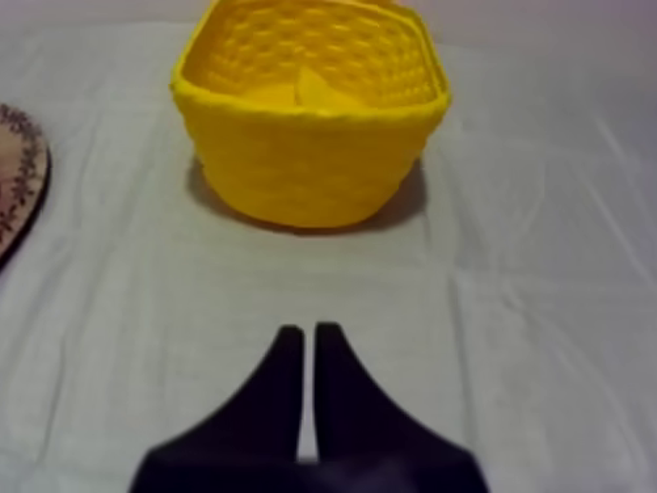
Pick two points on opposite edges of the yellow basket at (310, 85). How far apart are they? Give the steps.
Physical size ≈ 16.0 cm
Edge pixels: (182, 114), (443, 114)
Size in the image = 443 − 182 = 261 px
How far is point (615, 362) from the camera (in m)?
0.314
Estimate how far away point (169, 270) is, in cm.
32.7
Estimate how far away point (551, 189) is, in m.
0.432
